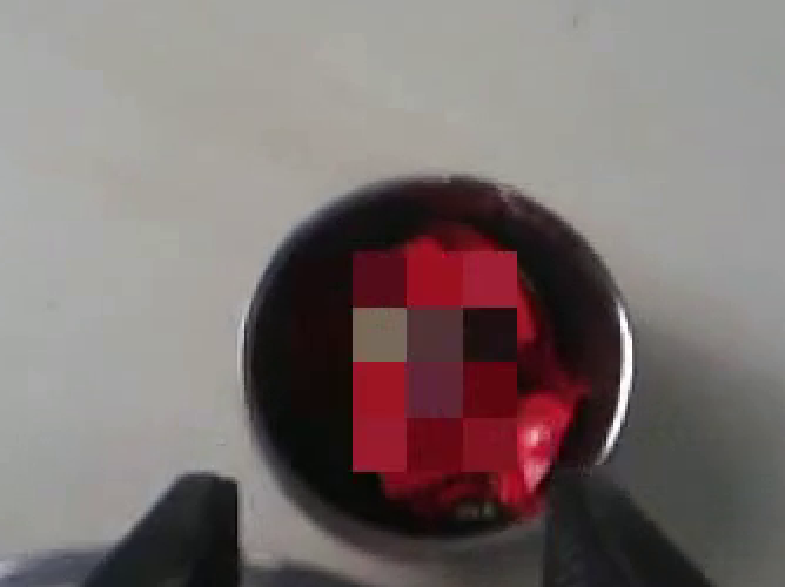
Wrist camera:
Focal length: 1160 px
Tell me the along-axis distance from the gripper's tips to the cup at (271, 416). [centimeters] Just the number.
7.2
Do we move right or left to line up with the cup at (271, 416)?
left
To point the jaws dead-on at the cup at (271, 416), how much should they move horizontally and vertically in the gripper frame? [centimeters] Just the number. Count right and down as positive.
-2.1, 2.4
